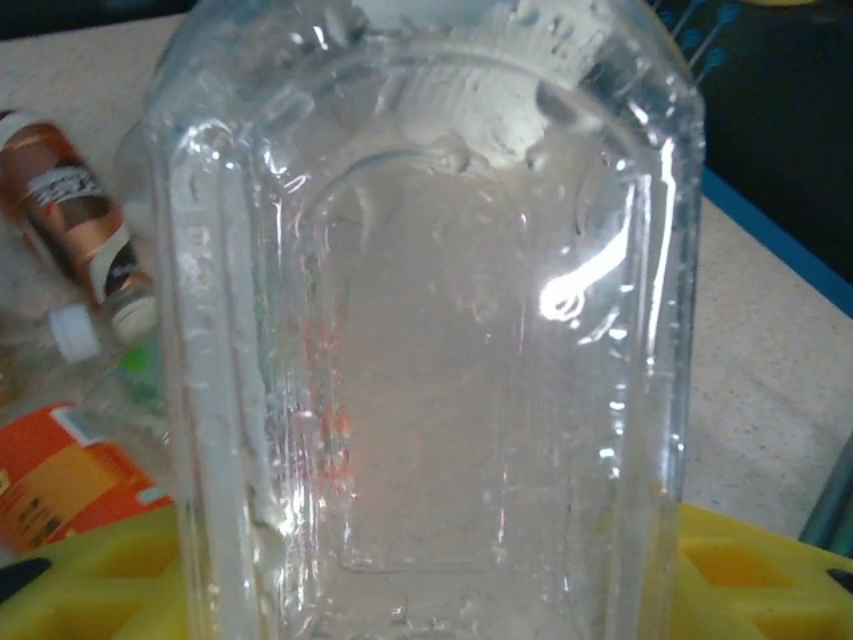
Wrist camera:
Q: Hey, could you tell me where the brown-labelled bottle sits relative to the gripper camera? Give me x, y, z in centimeters, with the axes defined as x right, y down, z forward.
A: (-20.9, -5.9, 30.2)
